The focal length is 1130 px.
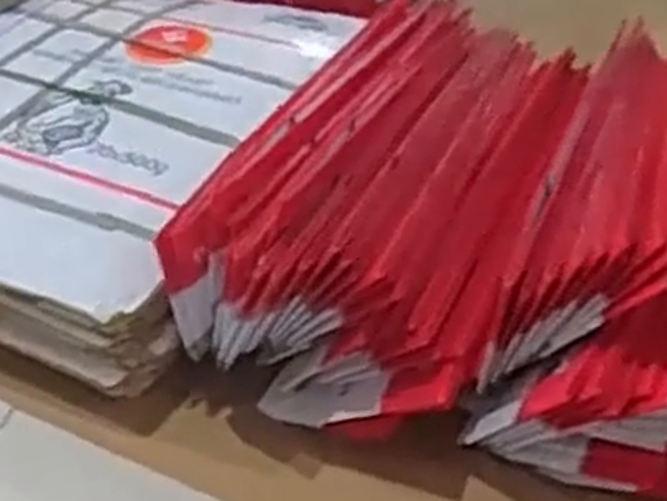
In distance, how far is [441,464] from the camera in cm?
73.1

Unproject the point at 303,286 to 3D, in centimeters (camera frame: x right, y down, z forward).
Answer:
(-1.9, 2.2, 68.8)

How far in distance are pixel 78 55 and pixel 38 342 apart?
0.989 feet

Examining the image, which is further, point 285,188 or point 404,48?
point 404,48

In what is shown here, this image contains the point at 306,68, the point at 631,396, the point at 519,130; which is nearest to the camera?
the point at 631,396

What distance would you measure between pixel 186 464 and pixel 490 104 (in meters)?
0.336

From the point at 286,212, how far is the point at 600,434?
0.234 m

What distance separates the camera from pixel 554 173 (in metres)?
0.749

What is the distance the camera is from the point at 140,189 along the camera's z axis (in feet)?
2.633

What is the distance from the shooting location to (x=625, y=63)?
0.901 meters

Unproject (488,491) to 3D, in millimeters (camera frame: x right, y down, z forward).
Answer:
(96, 150, 717)

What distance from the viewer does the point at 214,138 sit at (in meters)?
0.841

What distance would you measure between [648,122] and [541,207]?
0.136 m

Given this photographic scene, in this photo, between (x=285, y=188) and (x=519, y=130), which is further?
(x=519, y=130)

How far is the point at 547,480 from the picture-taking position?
2.339 feet

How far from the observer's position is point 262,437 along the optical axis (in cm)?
76.0

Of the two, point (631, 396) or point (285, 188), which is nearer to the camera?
point (631, 396)

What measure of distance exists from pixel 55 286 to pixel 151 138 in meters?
0.144

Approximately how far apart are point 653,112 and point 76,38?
48.7cm

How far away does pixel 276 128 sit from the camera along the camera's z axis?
2.668 ft

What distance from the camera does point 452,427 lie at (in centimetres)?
73.9

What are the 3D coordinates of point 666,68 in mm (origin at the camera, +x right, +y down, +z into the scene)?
(257, -142, 905)

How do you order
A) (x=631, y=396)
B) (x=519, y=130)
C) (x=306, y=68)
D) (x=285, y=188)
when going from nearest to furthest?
(x=631, y=396) < (x=285, y=188) < (x=519, y=130) < (x=306, y=68)
